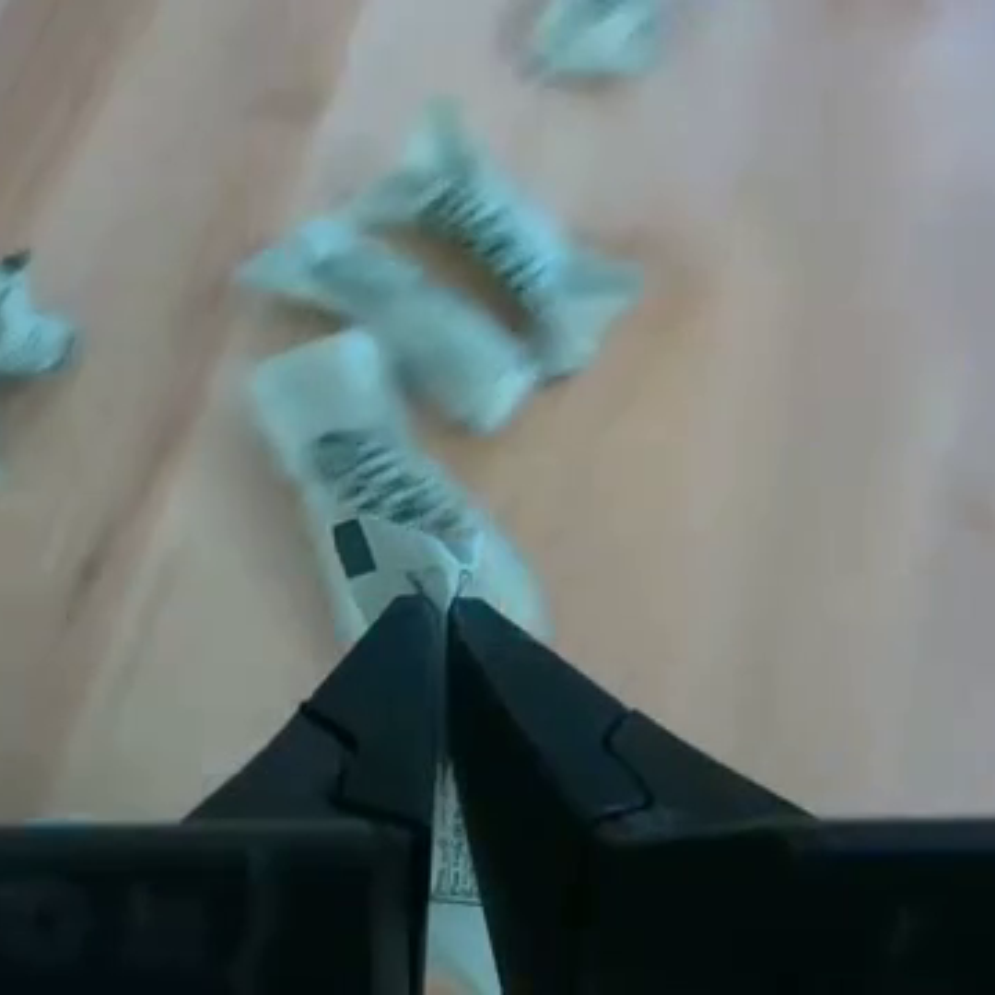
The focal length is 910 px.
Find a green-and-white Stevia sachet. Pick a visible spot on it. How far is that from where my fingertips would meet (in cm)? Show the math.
Where the fingertips would meet: at (462, 649), depth ≈ 10.9 cm
Green-and-white Stevia sachet: at (449, 194), depth ≈ 17.6 cm
Ahead = object depth - fingertip depth = 17.6 - 10.9 = 6.7 cm
Right of the fingertips ≈ 0.4 cm
Down from the fingertips ≈ -7.7 cm
Distance = √(ahead² + right² + down²) = √(6.7² + 0.4² + (-7.7)²) = 10.2 cm
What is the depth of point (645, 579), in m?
0.157
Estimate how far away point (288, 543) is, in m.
0.154
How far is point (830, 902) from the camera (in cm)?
3.7
